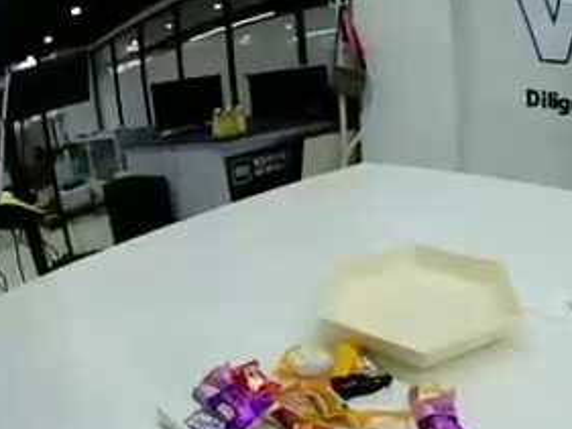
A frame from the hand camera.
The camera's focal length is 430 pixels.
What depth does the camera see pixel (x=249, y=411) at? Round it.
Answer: The camera is 0.3 metres from pixel (x=249, y=411).
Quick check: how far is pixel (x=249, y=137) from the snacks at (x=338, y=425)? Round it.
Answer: I'd say 2.2 metres.
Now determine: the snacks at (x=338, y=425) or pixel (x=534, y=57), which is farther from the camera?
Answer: Pixel (x=534, y=57) is more distant.
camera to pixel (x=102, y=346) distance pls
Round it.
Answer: That's 0.4 metres.
